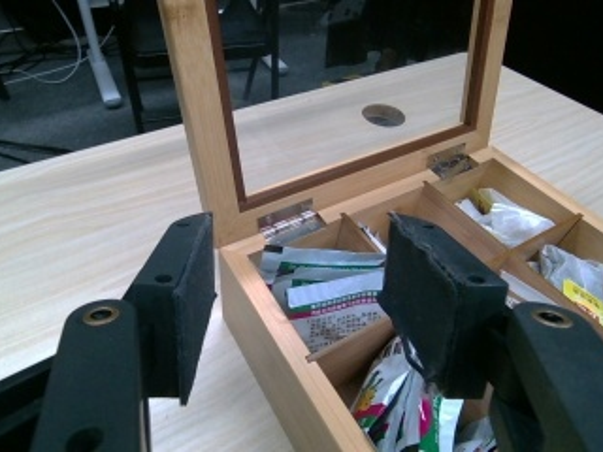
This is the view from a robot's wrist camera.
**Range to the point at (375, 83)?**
256mm.

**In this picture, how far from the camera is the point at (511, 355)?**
70mm.

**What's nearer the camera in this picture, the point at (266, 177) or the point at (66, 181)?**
The point at (266, 177).

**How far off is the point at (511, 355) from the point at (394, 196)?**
209mm.

